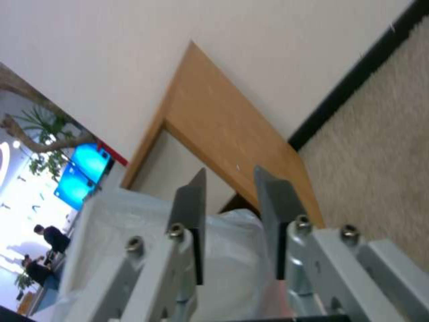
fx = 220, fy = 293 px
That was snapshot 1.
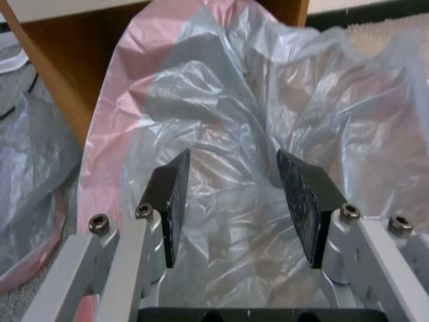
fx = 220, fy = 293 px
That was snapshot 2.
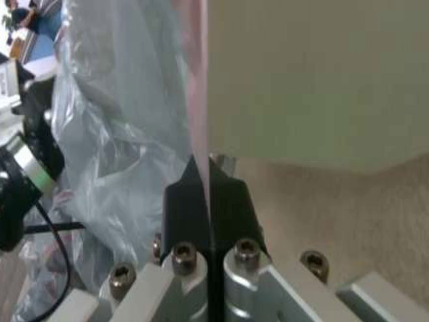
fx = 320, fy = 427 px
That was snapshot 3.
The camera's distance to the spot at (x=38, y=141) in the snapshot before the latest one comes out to 40.2 cm.
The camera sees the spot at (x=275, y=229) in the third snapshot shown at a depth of 54.4 cm.
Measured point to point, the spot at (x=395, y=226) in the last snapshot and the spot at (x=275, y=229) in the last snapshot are 18.0 cm apart.
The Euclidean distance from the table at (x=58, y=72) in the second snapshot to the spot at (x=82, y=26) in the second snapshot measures 13.9 cm.
